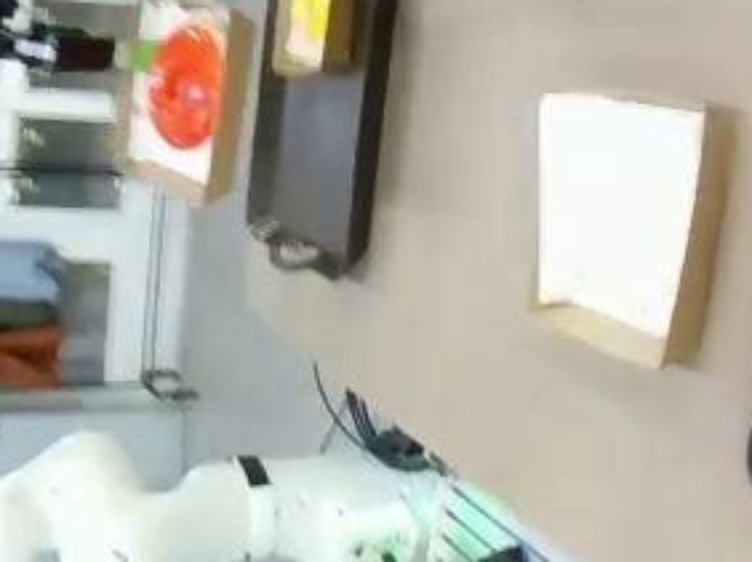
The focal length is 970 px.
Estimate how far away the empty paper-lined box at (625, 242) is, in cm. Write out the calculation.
True size ~ 14.6 cm
Endpoints: (615, 357), (638, 100)
Size in pixels = sqrt((638 - 615)**2 + (357 - 100)**2) = 258 px
Distance from the camera = focal length * true size / size in pixels = 970 * 14.6 / 258 = 54.9 cm
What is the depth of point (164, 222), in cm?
417.3
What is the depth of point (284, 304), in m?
1.034
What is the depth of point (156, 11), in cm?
68.1
